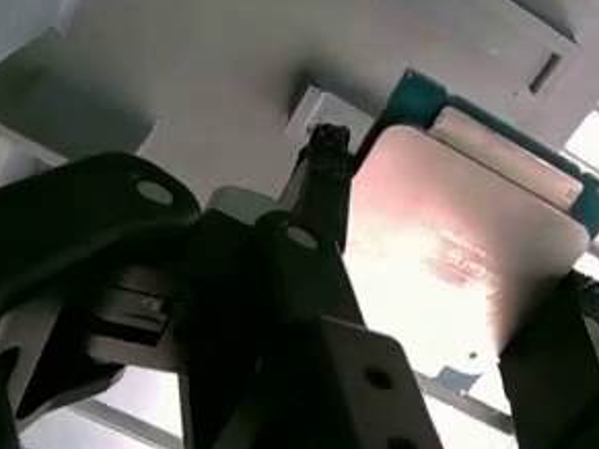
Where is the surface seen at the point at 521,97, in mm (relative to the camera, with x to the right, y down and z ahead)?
(65, -37, 236)

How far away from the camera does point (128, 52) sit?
0.246m

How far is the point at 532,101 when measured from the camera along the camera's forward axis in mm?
236

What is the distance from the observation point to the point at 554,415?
0.129 meters

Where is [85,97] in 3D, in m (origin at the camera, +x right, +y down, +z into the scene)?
(-0.062, -0.037, 0.252)

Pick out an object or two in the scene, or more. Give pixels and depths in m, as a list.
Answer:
- cpu (460, 254): 0.141 m

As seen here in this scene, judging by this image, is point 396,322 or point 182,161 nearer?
point 396,322

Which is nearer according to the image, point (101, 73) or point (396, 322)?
point (396, 322)

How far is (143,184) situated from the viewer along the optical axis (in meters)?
0.111

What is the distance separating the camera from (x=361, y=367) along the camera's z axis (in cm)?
8.6

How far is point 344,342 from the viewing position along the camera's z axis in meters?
0.088

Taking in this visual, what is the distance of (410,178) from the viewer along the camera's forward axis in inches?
5.33

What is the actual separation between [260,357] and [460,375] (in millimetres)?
70

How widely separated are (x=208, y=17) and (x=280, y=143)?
41 millimetres

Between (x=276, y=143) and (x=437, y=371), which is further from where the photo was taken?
(x=276, y=143)

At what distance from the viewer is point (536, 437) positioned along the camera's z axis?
0.131 metres

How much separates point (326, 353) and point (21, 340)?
34 mm

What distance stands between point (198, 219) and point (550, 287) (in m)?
0.067
